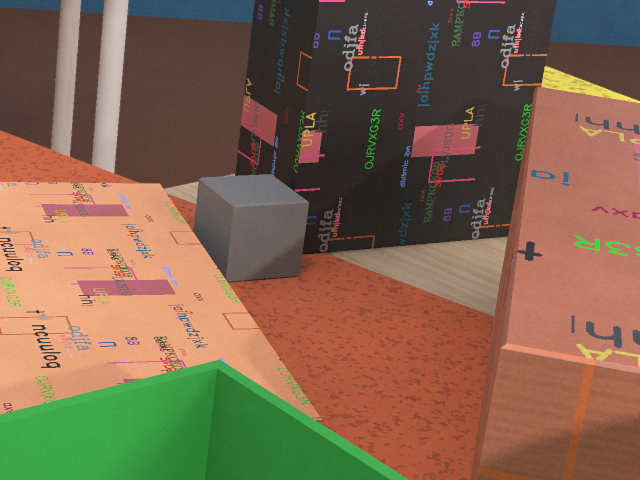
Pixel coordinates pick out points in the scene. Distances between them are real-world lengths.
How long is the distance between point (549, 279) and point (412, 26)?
0.182m

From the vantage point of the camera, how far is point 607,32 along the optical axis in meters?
3.996

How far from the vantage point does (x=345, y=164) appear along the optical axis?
1.529 feet

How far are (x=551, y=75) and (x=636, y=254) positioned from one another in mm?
297

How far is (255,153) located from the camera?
1.576 feet

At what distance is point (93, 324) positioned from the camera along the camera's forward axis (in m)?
0.373

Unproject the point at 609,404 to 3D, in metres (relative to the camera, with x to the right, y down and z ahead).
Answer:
(0.050, 0.028, 0.261)

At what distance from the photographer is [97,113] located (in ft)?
6.037

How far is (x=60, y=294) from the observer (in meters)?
0.387

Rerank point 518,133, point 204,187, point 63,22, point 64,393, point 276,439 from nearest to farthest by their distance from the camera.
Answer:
point 276,439 → point 64,393 → point 204,187 → point 518,133 → point 63,22

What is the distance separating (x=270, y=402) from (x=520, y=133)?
23.4 cm

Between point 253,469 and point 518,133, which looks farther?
point 518,133

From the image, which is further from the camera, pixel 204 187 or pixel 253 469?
pixel 204 187

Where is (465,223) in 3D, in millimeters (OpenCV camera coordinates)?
(48, -5, 499)

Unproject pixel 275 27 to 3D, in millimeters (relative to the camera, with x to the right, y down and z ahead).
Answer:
(-14, -65, 463)

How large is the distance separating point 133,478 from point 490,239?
0.241 meters

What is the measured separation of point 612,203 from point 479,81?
0.144m

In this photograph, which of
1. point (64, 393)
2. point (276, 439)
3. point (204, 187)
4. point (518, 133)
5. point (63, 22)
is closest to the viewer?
point (276, 439)

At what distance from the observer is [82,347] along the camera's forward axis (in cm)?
36.0

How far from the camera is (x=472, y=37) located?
47.2 cm

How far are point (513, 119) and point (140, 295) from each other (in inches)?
6.18

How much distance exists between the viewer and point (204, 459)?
0.989 feet

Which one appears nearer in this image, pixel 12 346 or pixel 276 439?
pixel 276 439
